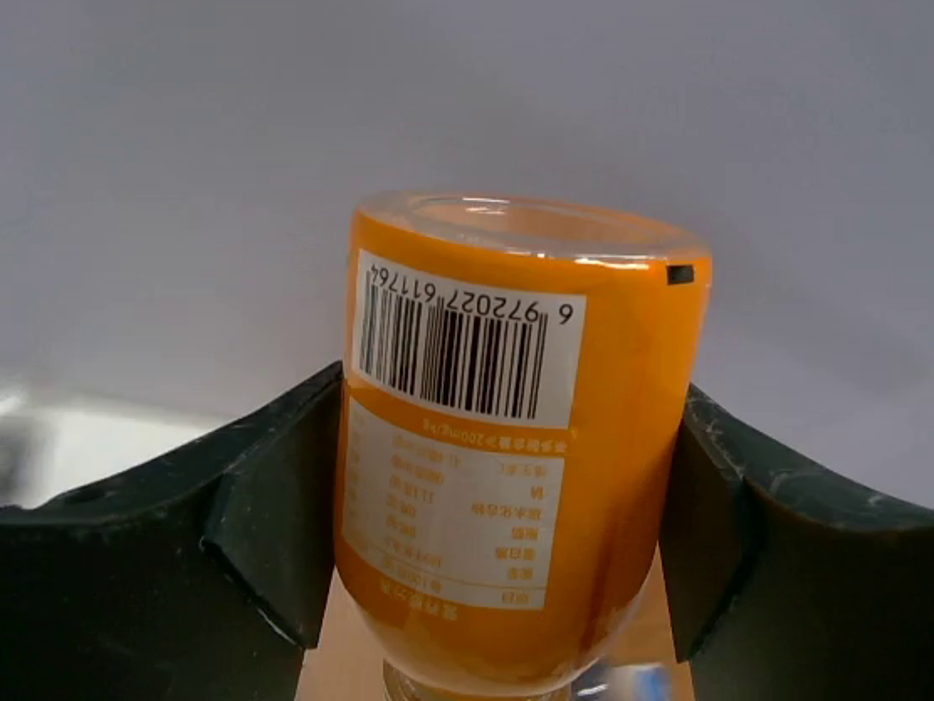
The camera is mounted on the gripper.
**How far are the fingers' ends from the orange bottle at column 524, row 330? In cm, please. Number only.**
6.5

